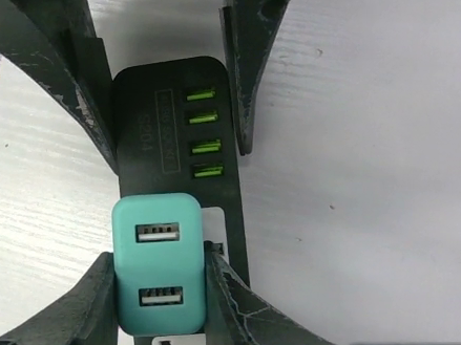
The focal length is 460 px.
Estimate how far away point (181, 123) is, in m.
0.18
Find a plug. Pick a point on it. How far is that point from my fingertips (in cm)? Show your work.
Where the fingertips would meet: pixel (162, 260), depth ≈ 15.0 cm
Plug: pixel (158, 218), depth ≈ 12.5 cm
Forward = object depth − fingertip depth = 12.5 − 15.0 = -2.5 cm
Right of the fingertips ≈ -0.1 cm
Down from the fingertips ≈ -1.4 cm
Distance = √(forward² + right² + down²) = √((-2.5)² + (-0.1)² + (-1.4)²) = 2.9 cm
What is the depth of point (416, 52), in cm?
19.8
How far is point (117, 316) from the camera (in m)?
0.12
